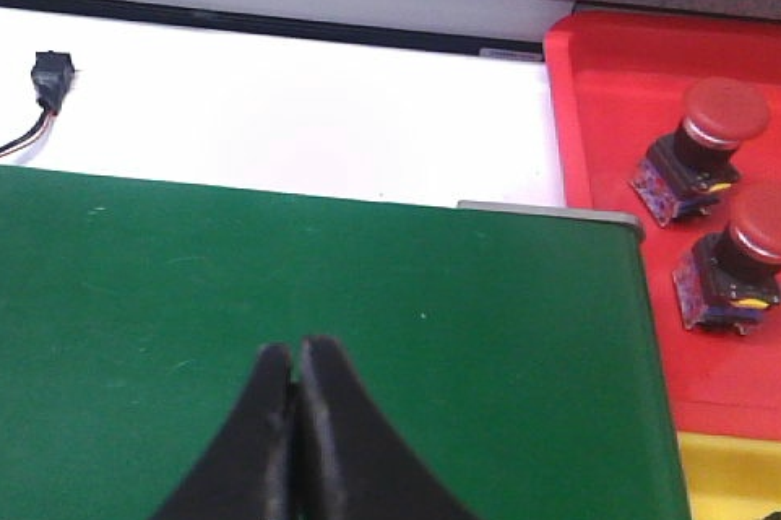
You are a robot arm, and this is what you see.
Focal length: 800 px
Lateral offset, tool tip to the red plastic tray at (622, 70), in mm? right by 193
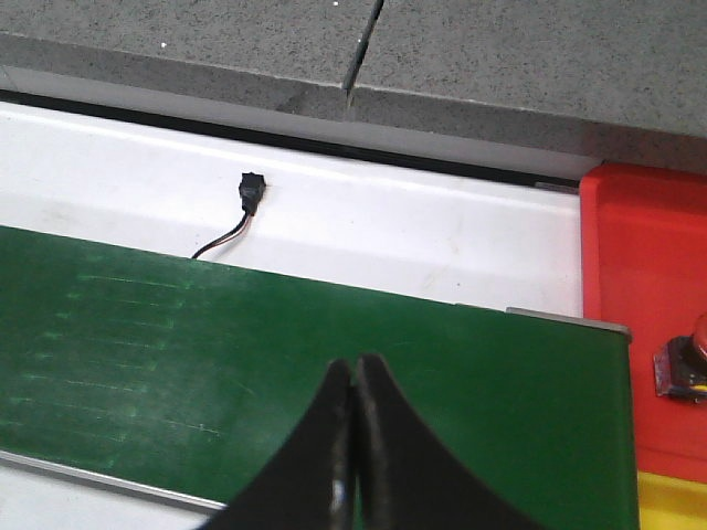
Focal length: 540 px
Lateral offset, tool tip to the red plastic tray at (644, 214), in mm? right by 252
